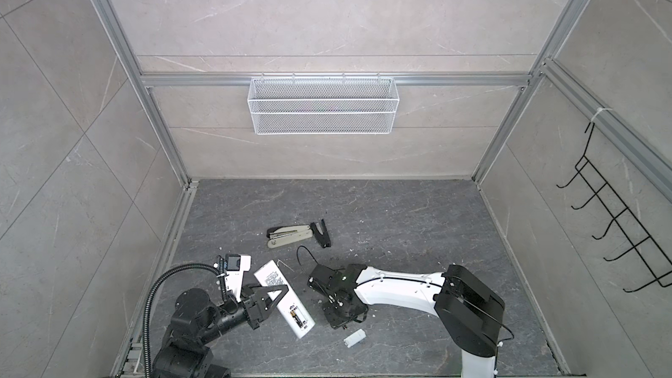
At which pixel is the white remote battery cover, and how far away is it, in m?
(356, 337), 0.846 m
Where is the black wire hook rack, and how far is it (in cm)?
(662, 272), 60.0 cm
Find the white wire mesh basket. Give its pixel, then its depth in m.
(274, 110), 0.898 m
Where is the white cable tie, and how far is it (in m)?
(600, 109), 0.709 m
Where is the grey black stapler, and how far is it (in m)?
(279, 235), 1.036 m
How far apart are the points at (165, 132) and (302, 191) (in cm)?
52.7
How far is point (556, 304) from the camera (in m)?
0.88
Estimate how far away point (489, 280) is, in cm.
96.3
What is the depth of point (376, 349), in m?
0.83
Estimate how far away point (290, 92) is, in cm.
94.4
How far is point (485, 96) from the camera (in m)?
1.00
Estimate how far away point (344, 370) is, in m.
0.80
